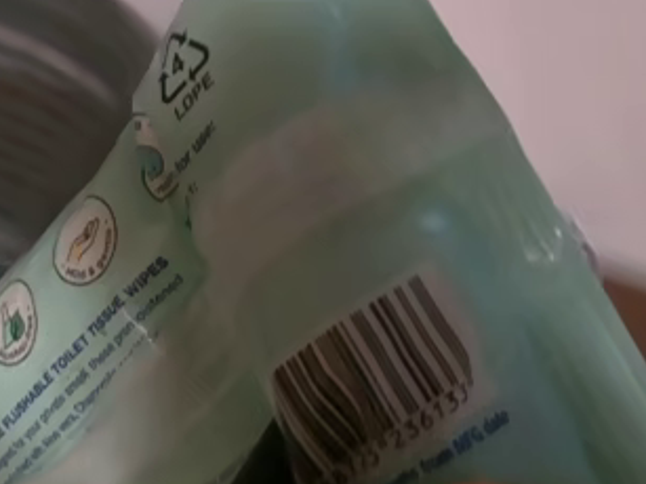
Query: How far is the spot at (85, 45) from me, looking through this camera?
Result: 38.7 centimetres
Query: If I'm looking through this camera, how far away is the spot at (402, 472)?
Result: 8.0 centimetres
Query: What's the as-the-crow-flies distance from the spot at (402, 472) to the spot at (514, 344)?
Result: 2.0 centimetres
